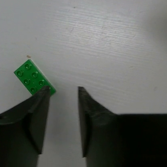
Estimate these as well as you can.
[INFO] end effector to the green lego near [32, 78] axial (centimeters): 6.1
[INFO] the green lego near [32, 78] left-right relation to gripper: left
